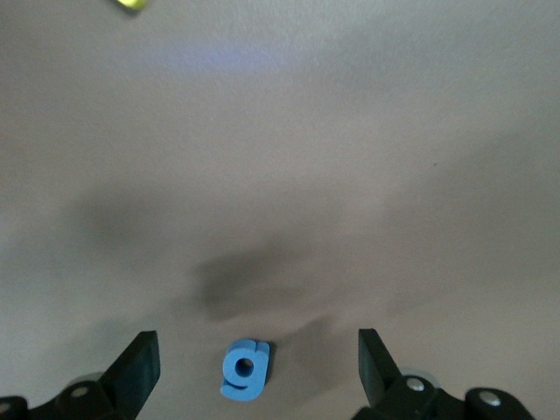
Determine whether the small blue letter is within 7 centimetres of the end-effector fingertips. -> yes
